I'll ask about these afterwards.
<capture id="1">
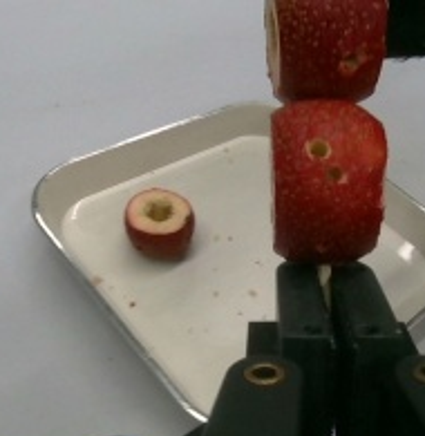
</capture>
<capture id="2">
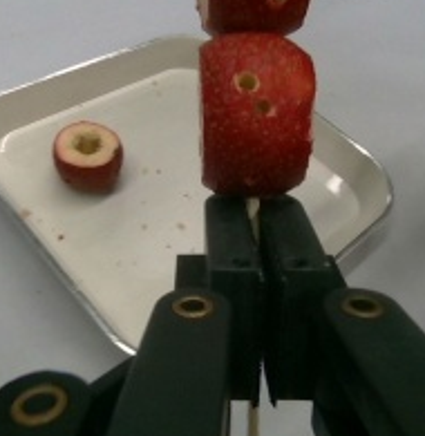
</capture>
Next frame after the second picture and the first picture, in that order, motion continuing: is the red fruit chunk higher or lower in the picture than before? Lower
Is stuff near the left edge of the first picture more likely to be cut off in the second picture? Yes
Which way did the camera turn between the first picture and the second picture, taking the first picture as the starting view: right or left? Right
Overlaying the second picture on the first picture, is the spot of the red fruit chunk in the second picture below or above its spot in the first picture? Above
